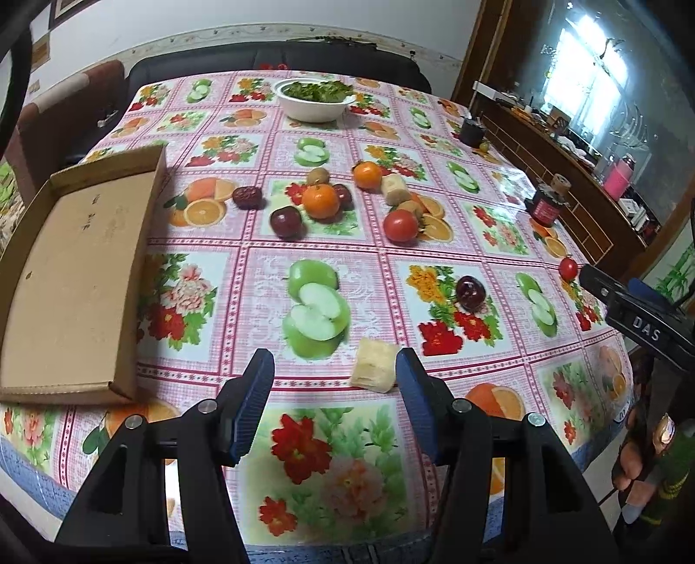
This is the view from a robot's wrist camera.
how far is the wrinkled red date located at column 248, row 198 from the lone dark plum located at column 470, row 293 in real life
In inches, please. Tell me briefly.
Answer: It comes to 8.7 inches.
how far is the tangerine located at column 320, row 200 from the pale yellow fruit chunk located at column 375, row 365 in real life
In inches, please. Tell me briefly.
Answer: It comes to 6.1 inches.
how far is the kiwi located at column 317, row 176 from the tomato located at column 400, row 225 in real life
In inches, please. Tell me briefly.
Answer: It comes to 4.2 inches.
